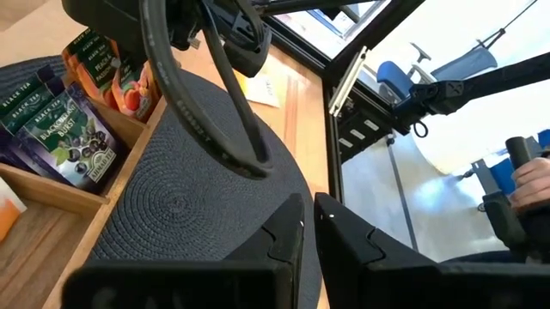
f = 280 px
1. how wide would u say the dark purple blackcurrant tea sachet at [71, 142] is
Give it in cm. Reply in plain English.
The breadth of the dark purple blackcurrant tea sachet at [71, 142] is about 7.0 cm.
